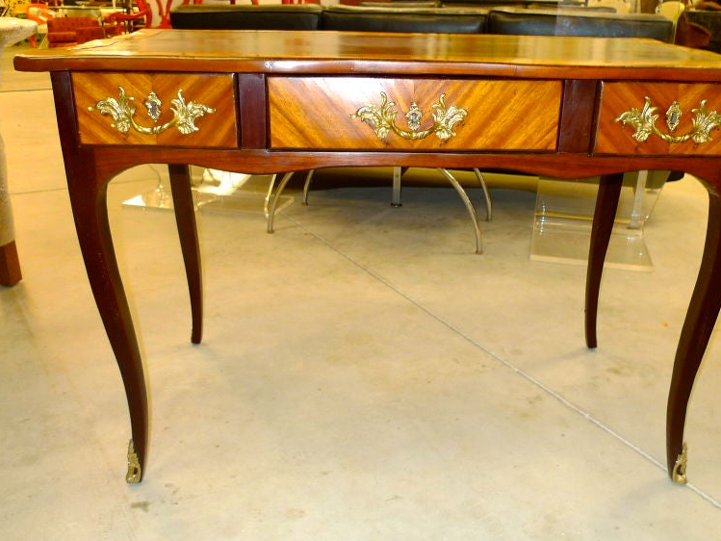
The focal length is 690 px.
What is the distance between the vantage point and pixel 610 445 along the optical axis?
1.30 m

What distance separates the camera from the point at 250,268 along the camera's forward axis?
85.6 inches

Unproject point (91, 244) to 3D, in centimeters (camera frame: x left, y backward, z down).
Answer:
(40, -105, -4)

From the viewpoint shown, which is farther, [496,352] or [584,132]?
[496,352]

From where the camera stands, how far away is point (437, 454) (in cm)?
128

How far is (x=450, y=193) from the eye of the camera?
307 centimetres

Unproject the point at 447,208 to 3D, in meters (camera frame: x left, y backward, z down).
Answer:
(-0.36, -2.85, -0.26)

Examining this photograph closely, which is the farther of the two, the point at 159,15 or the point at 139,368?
the point at 159,15

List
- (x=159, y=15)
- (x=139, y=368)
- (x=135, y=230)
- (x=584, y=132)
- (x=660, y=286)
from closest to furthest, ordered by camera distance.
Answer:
(x=584, y=132), (x=139, y=368), (x=660, y=286), (x=135, y=230), (x=159, y=15)

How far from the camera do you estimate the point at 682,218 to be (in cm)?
277

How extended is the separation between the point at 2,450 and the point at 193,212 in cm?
60

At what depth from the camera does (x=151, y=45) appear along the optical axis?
1097 millimetres

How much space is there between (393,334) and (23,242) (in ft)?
4.67

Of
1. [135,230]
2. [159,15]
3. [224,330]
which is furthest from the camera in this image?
[159,15]

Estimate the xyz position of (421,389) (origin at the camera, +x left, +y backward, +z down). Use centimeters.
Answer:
(-13, -150, 26)

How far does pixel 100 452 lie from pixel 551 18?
2.11 meters

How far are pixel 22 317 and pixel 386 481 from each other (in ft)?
3.76

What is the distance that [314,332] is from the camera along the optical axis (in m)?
1.75

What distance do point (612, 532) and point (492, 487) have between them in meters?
0.21

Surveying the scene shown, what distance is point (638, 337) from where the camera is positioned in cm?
174

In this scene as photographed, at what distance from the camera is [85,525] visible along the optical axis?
1.09 meters

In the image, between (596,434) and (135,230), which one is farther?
(135,230)

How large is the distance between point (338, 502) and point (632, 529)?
48 cm
